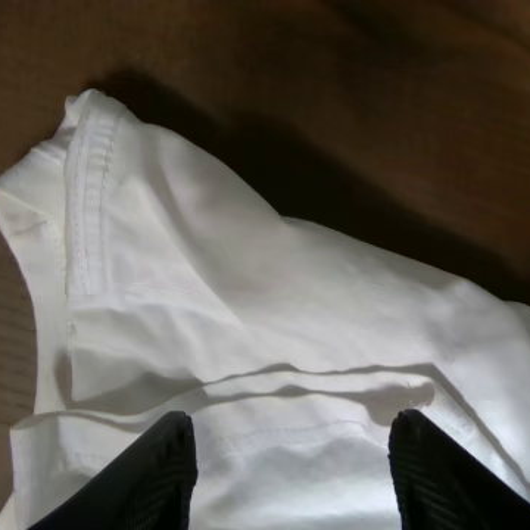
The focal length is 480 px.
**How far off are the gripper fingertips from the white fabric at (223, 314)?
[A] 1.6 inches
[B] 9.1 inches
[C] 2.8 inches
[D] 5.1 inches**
[C]

